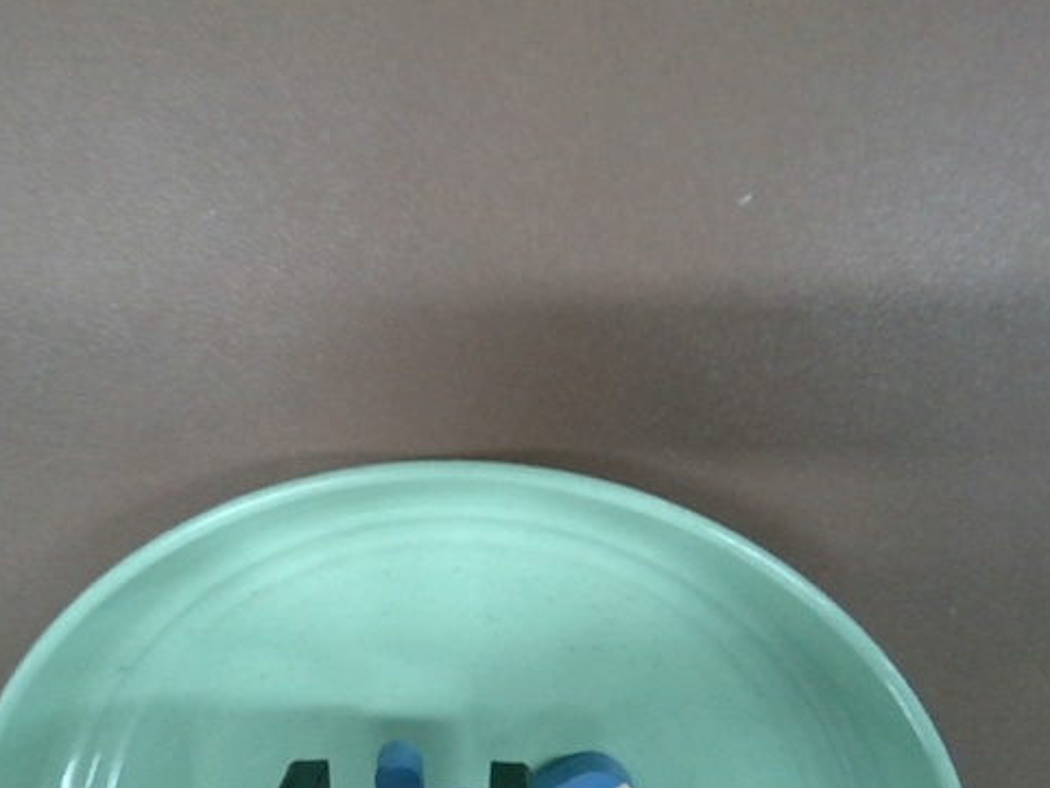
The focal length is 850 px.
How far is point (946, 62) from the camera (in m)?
0.149
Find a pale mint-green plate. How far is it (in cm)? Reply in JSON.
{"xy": [483, 612], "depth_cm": 17.1}
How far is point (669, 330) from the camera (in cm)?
16.1
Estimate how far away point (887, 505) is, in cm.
16.8
